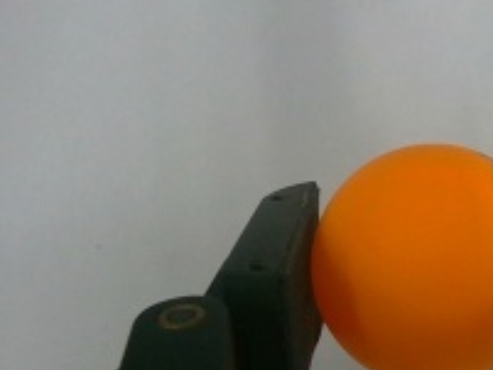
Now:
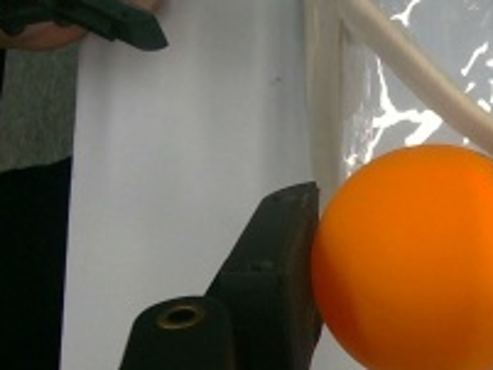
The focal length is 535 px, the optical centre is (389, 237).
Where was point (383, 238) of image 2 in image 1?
moved
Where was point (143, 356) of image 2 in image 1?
on the gripper
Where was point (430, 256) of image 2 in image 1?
moved
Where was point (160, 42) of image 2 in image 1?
out of view
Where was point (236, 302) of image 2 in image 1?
on the gripper
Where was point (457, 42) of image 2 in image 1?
out of view
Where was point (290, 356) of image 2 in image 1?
on the gripper
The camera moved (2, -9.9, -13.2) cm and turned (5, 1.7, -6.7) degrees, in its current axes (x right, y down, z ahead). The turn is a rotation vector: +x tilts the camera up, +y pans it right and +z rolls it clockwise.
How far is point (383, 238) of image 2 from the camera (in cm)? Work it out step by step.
Same point in image 1: it moved, so can't triangulate
Depth by eye ≈ 8.4 cm
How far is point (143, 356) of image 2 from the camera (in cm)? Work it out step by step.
Same point in image 1: it moves with the camera, so can't triangulate
Depth by eye ≈ 6.4 cm
